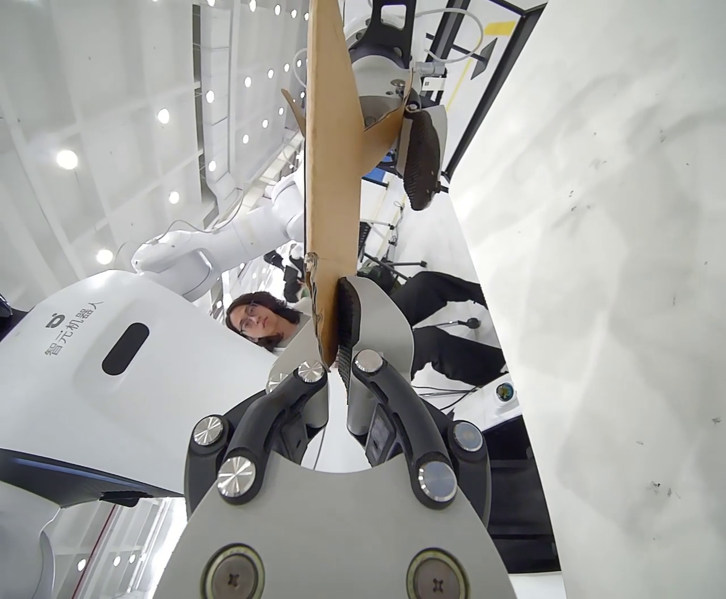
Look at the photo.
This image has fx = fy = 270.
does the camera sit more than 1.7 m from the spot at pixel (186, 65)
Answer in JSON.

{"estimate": true}

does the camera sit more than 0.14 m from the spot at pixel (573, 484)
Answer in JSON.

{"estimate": true}

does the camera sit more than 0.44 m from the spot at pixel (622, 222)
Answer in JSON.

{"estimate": false}

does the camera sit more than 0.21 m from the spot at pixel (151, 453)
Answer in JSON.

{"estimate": true}

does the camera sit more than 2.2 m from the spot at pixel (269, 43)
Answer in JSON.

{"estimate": true}

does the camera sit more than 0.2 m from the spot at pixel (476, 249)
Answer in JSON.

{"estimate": true}

